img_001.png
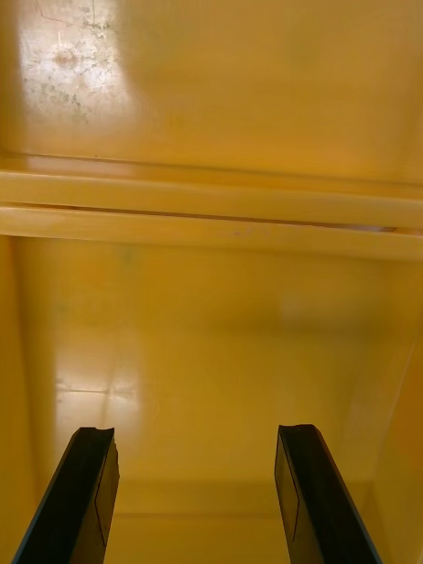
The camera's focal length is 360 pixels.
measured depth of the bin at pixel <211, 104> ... 0.216 m
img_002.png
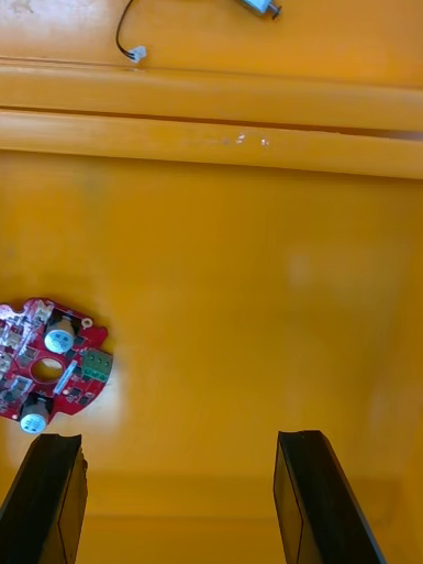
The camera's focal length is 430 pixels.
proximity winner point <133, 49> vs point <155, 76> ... point <155, 76>
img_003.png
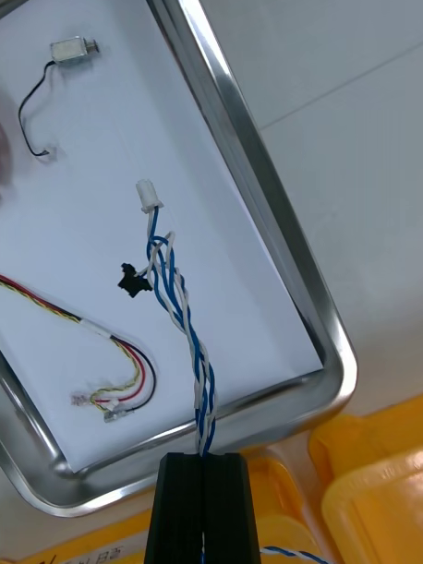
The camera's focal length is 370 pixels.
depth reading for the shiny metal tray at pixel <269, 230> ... 0.237 m
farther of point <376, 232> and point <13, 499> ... point <13, 499>
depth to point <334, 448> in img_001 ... 0.320 m
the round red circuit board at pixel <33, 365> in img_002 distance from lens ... 0.261 m
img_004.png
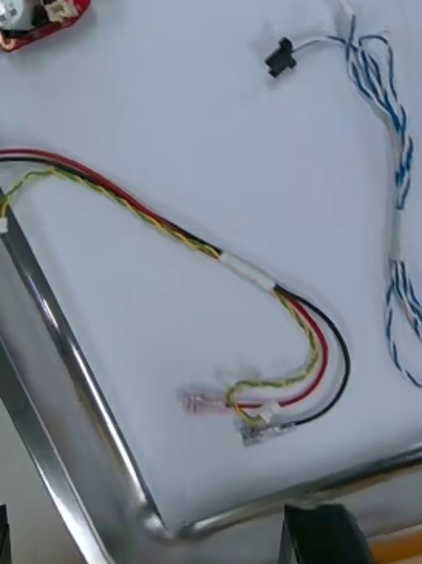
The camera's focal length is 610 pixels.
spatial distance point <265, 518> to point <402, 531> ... 0.054 m
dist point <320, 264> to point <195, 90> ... 0.082 m
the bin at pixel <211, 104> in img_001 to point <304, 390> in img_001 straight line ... 0.226 m
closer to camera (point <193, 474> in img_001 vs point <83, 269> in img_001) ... point <83, 269> in img_001
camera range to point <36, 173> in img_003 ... 0.245 m
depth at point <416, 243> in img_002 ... 0.258 m
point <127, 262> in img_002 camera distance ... 0.247 m
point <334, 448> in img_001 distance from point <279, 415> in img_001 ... 0.064 m
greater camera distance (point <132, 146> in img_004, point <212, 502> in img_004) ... point <212, 502> in img_004
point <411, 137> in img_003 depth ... 0.235 m
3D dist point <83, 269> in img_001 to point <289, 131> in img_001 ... 0.165 m
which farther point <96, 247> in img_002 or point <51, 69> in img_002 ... point <96, 247> in img_002
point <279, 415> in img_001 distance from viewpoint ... 0.303 m
